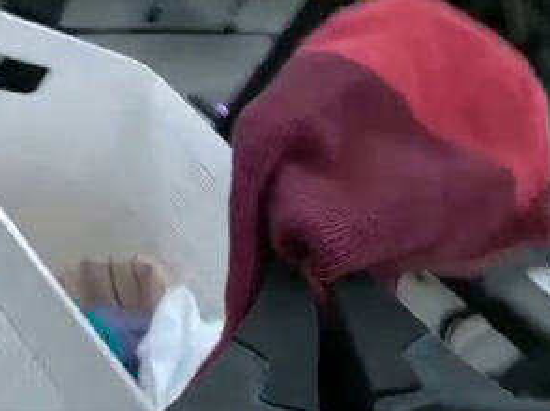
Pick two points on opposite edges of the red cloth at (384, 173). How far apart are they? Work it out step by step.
Real size ~ 5.6 cm
Endpoints: (343, 9), (408, 269)
Apparent size = sqrt((408 - 343)**2 + (269 - 9)**2) = 268 px
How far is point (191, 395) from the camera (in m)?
0.063
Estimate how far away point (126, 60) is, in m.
0.490
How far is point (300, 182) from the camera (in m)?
0.107
